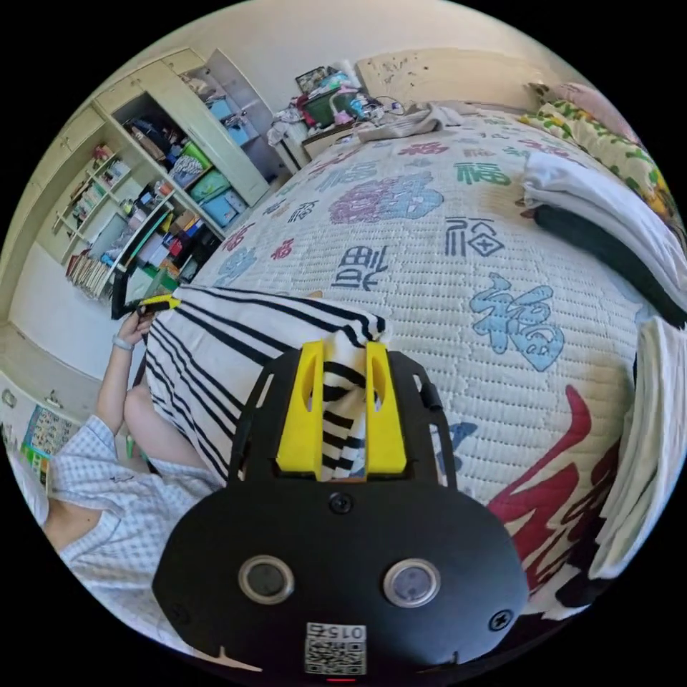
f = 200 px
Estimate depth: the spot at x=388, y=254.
Roughly 10.0 inches.

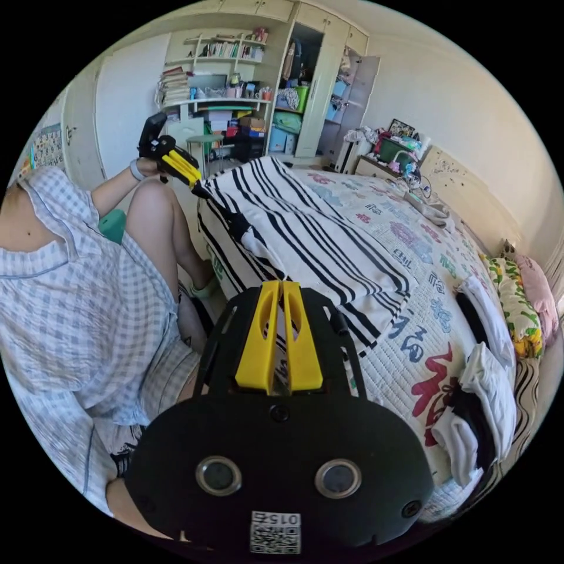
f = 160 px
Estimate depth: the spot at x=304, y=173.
Roughly 27.6 inches.

